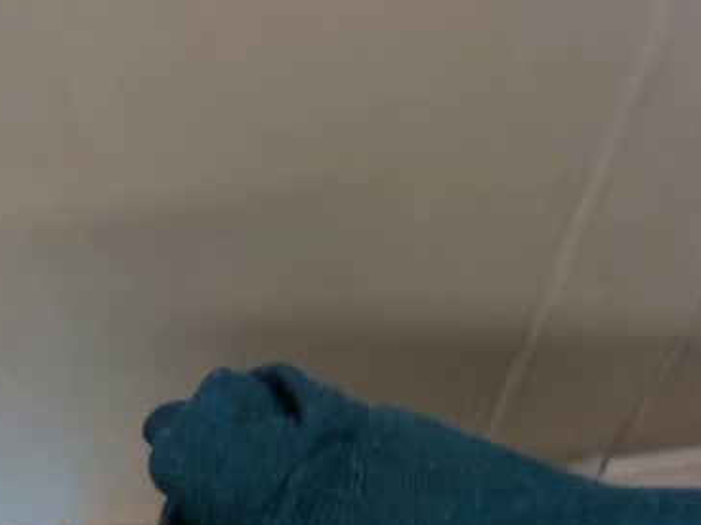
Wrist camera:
**Could you tell me how far apart the spot at pixel 659,46 and the spot at pixel 132,438 really are?**
39.0 cm

**What's the distance from my viewpoint to the spot at pixel 125,191?**
27.8 cm

**How far back from the lens is the spot at pixel 686,189?**
37.7 cm

**What depth does the camera see the spot at pixel 583,279 at?**
41.5 cm

**Estimate how far the spot at pixel 686,189 lies from the spot at pixel 279,235 in the physical scene.**
23.0 cm

**Is the spot at pixel 117,98 or is the spot at pixel 279,235 the farther one from the camera?**
the spot at pixel 279,235

